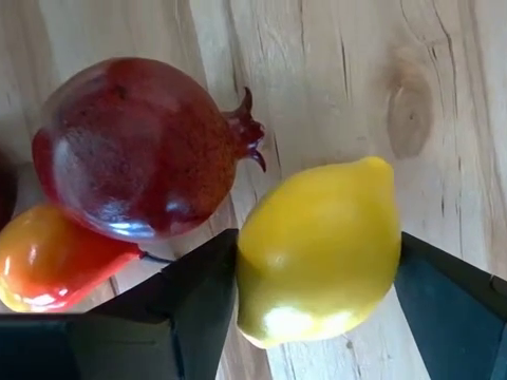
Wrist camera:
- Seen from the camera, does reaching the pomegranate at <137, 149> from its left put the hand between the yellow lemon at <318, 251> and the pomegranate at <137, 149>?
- no
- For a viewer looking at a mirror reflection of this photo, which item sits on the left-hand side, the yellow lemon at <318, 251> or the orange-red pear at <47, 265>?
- the yellow lemon
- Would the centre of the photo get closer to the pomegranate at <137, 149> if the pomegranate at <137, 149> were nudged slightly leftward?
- no
